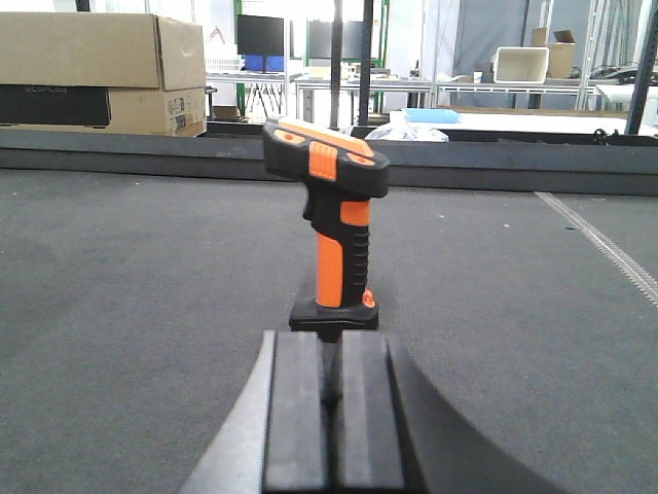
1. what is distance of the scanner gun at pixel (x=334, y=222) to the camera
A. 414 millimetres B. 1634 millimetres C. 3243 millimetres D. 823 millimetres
A. 414 millimetres
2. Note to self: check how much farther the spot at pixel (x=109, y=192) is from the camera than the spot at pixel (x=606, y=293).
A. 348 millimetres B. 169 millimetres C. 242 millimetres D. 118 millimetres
A. 348 millimetres
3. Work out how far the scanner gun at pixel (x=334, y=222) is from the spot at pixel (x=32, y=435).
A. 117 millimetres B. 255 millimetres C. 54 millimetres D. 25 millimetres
B. 255 millimetres
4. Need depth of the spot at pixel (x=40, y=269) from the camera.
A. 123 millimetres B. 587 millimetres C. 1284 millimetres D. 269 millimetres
B. 587 millimetres
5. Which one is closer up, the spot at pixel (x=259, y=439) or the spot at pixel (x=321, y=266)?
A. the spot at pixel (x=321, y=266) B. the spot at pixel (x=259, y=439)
B. the spot at pixel (x=259, y=439)
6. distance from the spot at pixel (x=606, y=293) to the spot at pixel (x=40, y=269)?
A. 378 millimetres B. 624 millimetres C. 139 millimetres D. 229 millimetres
B. 624 millimetres
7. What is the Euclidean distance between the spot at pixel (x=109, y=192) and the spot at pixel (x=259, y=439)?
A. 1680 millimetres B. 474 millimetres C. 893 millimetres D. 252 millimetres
C. 893 millimetres
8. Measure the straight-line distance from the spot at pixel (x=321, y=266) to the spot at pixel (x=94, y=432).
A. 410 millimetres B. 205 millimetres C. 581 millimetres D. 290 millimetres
B. 205 millimetres
